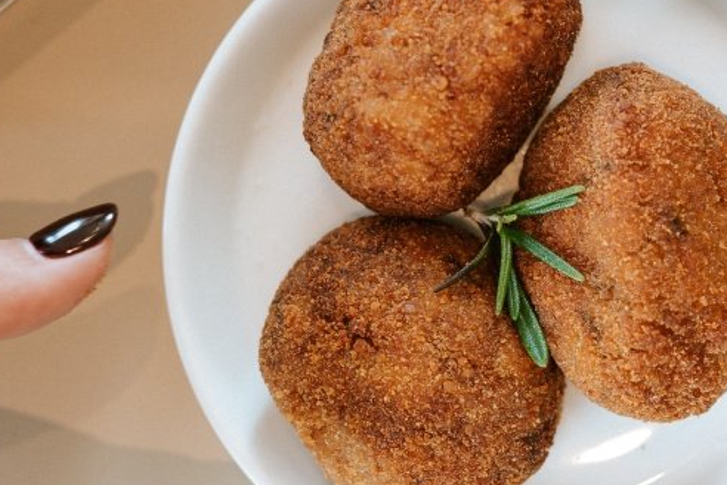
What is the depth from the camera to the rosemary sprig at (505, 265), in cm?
40.6
